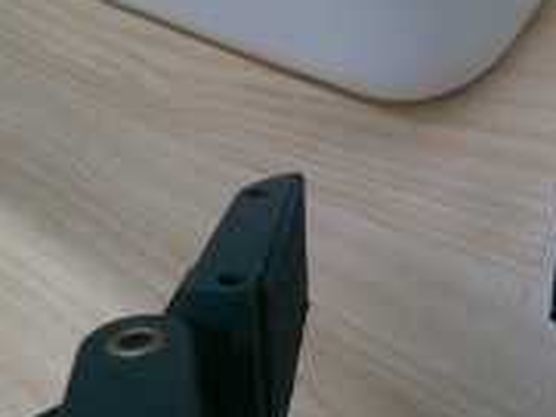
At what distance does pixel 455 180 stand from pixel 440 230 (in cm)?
1.5

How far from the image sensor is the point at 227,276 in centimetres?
7.9

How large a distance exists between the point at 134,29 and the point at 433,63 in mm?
123

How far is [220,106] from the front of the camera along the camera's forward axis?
0.703 ft

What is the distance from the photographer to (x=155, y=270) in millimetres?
192

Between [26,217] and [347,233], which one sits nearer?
[347,233]

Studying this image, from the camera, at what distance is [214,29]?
0.204 meters

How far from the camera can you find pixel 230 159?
0.666 ft

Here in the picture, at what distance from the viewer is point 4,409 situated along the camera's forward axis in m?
0.187

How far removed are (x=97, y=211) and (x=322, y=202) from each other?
70mm

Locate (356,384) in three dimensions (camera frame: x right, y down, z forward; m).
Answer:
(0.019, 0.041, 0.158)

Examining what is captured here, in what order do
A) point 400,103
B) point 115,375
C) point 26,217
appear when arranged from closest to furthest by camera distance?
point 115,375 < point 400,103 < point 26,217

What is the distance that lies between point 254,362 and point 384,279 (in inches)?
3.74

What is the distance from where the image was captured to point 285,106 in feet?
0.675

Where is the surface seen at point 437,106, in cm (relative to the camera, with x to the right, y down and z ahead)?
(4.6, -2.9, 18.7)

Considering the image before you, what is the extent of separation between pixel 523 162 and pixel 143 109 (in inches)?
4.79

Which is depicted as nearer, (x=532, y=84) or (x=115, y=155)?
(x=532, y=84)

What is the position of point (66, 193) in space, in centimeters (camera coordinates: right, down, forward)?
(-6.3, -0.5, 21.7)

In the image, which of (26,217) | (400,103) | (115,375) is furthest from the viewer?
(26,217)

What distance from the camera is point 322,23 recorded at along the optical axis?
164 mm

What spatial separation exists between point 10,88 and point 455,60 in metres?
0.162

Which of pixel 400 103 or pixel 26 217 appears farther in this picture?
pixel 26 217

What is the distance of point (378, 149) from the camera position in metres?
0.187
